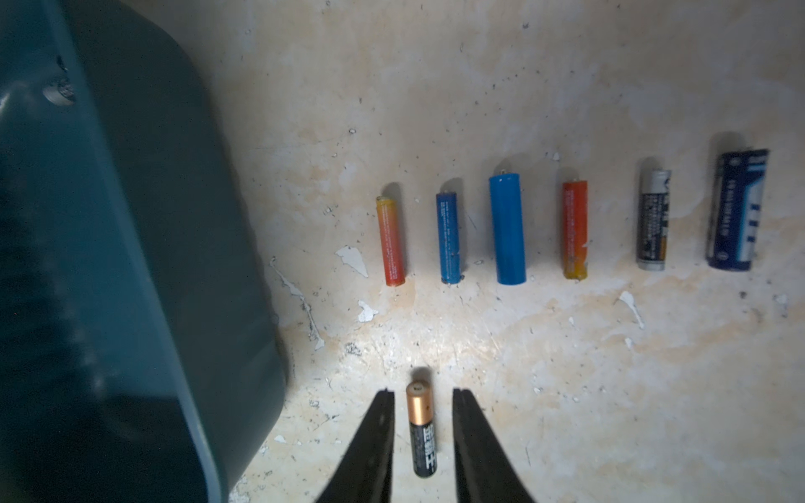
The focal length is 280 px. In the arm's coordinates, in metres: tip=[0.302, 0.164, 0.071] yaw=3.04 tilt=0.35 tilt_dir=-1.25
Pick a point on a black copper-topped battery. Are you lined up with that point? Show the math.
Black copper-topped battery: at (421, 431)
Where the gripper would land: (428, 328)
Offset right in the picture ≈ -0.002 m
Offset up in the picture ≈ -0.049 m
Picture right, in the arm's axes = (cos(yaw), sin(yaw)) = (cos(3.04), sin(3.04)) = (-0.995, 0.101)
Picture up, in the arm's axes = (-sin(yaw), cos(yaw)) = (-0.101, -0.995)
Move = offset right × picture right + offset up × picture up = -0.002 × (-0.995, 0.101) + (-0.049) × (-0.101, -0.995) = (0.007, 0.049) m
Goal = tip + move = (0.302, 0.164) + (0.007, 0.049) = (0.309, 0.213) m
Distance to move = √(0.007² + 0.049²) = 0.049 m
Lined up (within 0.02 m)? 0.049 ≥ 0.02, so no
